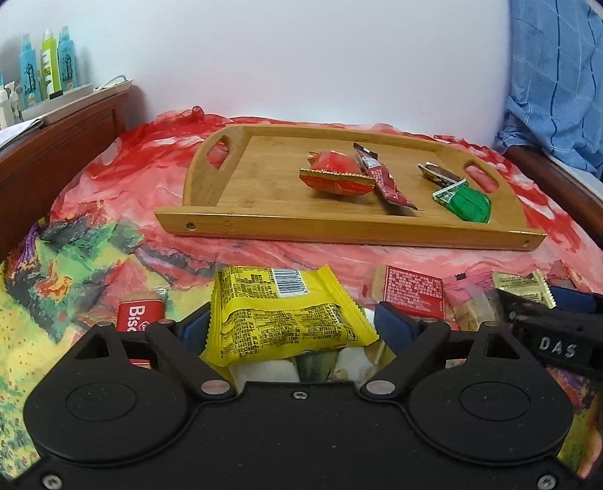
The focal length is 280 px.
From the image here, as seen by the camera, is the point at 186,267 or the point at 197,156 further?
the point at 197,156

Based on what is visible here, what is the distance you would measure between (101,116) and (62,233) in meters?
0.320

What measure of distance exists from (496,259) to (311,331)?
0.659 feet

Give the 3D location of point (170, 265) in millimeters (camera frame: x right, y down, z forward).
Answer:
(-99, 21, 199)

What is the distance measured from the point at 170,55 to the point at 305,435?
0.715 m

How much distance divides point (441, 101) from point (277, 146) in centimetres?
47.9

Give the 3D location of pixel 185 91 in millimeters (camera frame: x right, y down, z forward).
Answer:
(-270, -345, 561)

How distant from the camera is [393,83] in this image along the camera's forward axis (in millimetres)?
557

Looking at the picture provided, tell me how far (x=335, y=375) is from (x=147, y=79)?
0.716 metres

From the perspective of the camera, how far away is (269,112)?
60.6 centimetres

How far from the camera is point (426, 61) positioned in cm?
51.5

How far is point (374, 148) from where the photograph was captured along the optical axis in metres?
0.395

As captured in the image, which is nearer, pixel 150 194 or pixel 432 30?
pixel 150 194

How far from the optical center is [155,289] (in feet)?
0.591

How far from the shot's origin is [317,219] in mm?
208

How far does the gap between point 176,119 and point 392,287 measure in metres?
0.592

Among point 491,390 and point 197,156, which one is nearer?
point 491,390

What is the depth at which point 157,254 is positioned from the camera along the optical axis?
20.7 cm

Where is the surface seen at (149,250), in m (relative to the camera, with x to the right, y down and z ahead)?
(-0.126, 0.010, 0.211)

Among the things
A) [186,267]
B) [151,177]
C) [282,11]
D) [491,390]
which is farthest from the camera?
[282,11]

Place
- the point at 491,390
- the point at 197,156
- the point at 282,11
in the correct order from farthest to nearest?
1. the point at 282,11
2. the point at 197,156
3. the point at 491,390

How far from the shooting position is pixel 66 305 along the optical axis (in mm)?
161

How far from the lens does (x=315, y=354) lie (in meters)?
0.139
